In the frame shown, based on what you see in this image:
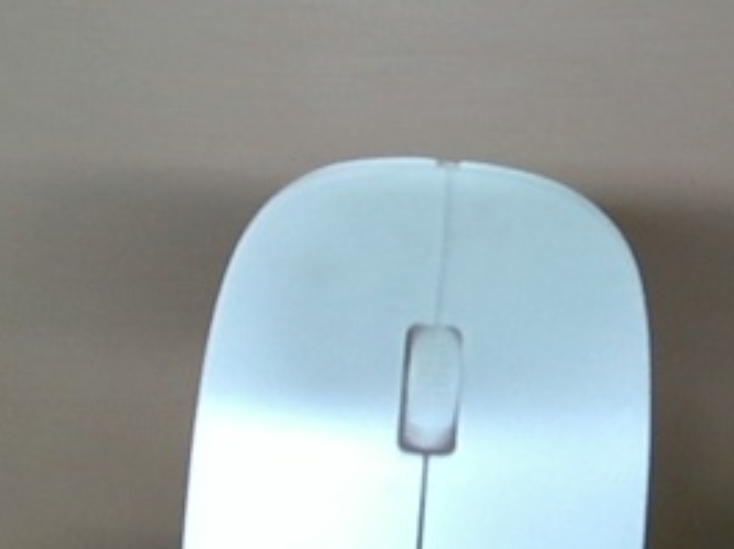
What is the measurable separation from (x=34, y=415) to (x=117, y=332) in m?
0.024

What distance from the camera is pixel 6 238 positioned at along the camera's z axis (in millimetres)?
206

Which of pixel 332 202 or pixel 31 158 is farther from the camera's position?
pixel 31 158

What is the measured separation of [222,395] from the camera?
138mm

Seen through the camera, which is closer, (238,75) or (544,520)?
(544,520)

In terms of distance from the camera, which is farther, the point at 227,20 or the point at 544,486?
the point at 227,20

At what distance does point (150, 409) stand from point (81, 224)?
0.037m

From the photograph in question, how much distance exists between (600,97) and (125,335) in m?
0.099

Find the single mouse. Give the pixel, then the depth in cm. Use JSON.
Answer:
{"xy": [420, 520], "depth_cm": 13.4}

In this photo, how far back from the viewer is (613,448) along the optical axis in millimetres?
135

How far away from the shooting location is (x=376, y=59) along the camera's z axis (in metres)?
0.192

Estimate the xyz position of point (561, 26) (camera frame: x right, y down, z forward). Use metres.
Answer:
(0.035, -0.044, 0.186)

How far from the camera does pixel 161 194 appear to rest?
0.201 meters

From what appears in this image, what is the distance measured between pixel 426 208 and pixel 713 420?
8.5 cm

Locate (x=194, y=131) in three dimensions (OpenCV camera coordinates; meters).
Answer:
(-0.031, -0.026, 0.198)

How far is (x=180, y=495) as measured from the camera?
21.2 centimetres

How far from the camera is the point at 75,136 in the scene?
0.659ft

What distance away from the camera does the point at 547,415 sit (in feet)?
0.444
